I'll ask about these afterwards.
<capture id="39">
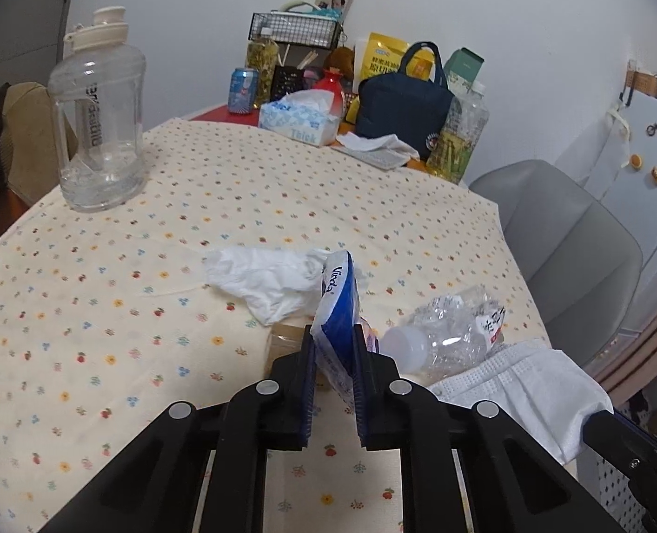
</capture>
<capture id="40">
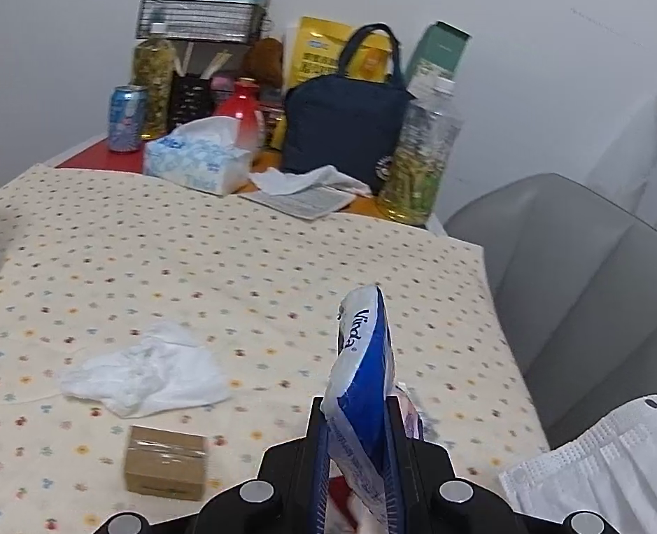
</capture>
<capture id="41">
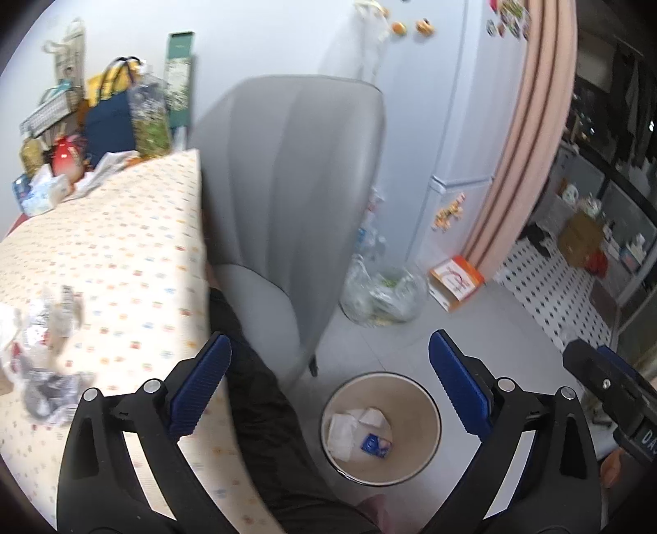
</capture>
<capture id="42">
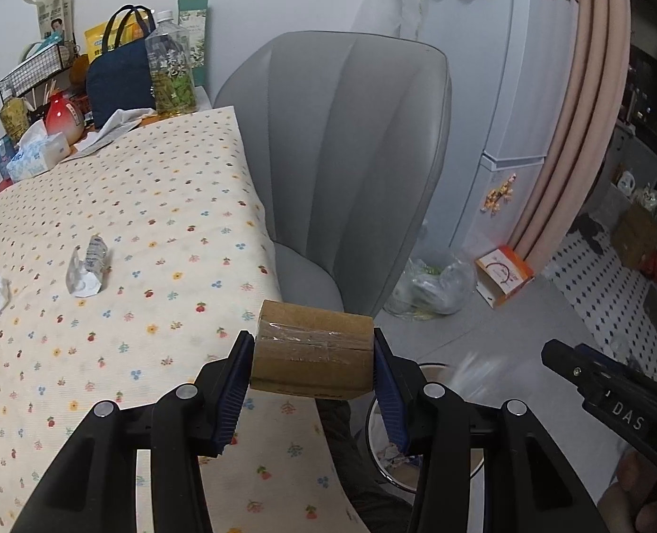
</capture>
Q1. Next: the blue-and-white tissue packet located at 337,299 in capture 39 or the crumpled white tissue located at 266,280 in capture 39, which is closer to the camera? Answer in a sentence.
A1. Checking the blue-and-white tissue packet located at 337,299 in capture 39 against the crumpled white tissue located at 266,280 in capture 39, the one with less depth is the blue-and-white tissue packet.

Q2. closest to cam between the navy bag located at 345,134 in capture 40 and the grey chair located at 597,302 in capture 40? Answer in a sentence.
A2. Out of the navy bag located at 345,134 in capture 40 and the grey chair located at 597,302 in capture 40, closest to the camera is the grey chair.

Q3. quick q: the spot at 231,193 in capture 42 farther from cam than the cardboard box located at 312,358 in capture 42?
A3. yes

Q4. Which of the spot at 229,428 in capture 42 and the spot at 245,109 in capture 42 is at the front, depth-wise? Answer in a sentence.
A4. Of the spot at 229,428 in capture 42 and the spot at 245,109 in capture 42, the shallower in depth is the spot at 229,428 in capture 42.

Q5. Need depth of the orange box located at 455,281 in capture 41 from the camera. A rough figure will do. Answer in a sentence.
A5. The camera depth at the orange box located at 455,281 in capture 41 is 111 cm.

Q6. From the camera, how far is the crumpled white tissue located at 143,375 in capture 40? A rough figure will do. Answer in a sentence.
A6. The crumpled white tissue located at 143,375 in capture 40 lies at roughly 26 cm from the camera.

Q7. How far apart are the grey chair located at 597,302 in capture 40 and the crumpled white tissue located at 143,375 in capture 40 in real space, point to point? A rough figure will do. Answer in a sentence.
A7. Going straight from the grey chair located at 597,302 in capture 40 to the crumpled white tissue located at 143,375 in capture 40 covers 60 cm.

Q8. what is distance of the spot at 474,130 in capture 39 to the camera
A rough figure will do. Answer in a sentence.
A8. From the look of it, the spot at 474,130 in capture 39 is 48 cm from the camera.

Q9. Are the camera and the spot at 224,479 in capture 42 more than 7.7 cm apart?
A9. yes

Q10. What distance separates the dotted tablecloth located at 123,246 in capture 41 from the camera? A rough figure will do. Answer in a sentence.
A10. Seen from the camera, the dotted tablecloth located at 123,246 in capture 41 lies at a depth of 23 cm.

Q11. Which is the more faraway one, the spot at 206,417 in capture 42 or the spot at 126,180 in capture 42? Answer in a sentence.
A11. From the camera's viewpoint, the farther of the spot at 206,417 in capture 42 and the spot at 126,180 in capture 42 is the spot at 126,180 in capture 42.

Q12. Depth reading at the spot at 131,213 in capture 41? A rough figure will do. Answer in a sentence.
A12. Looking through the camera, the spot at 131,213 in capture 41 is about 28 cm away.

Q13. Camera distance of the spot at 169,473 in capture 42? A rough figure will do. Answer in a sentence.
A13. The spot at 169,473 in capture 42 sits 4 cm from the camera.

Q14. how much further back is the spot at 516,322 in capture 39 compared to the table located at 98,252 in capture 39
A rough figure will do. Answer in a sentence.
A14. The extra depth of the spot at 516,322 in capture 39 over the table located at 98,252 in capture 39 is 7 cm.

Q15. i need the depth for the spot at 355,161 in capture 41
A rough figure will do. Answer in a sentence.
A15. Measured from the camera, the spot at 355,161 in capture 41 is 32 cm away.

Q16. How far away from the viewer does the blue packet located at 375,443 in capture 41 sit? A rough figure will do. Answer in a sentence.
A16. Measured from the camera, the blue packet located at 375,443 in capture 41 is 55 cm away.

